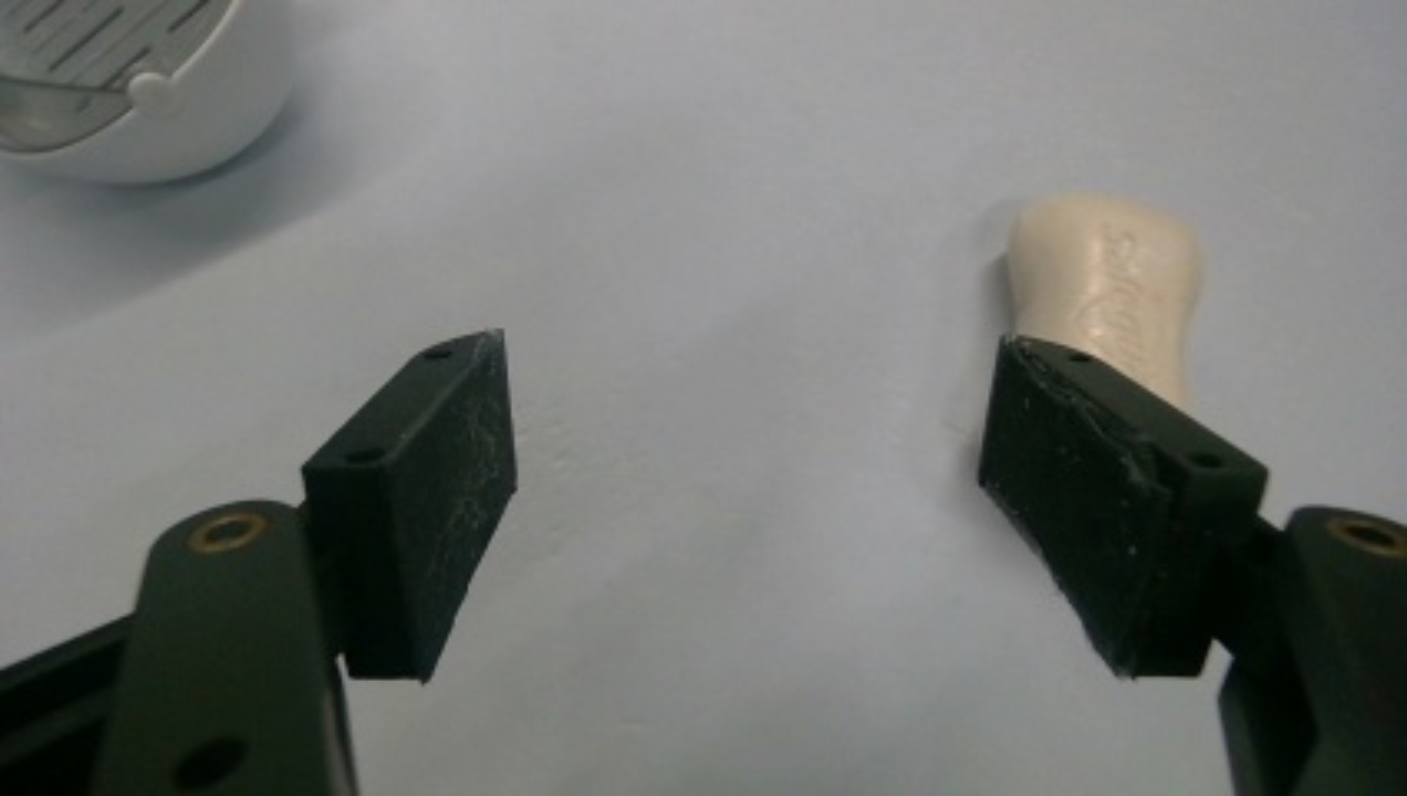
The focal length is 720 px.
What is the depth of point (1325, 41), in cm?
26.0
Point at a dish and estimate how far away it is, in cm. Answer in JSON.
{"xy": [134, 84], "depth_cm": 15.9}
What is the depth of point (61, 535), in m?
0.172
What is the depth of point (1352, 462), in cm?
20.1
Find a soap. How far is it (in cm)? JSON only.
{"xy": [1110, 290], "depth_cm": 17.8}
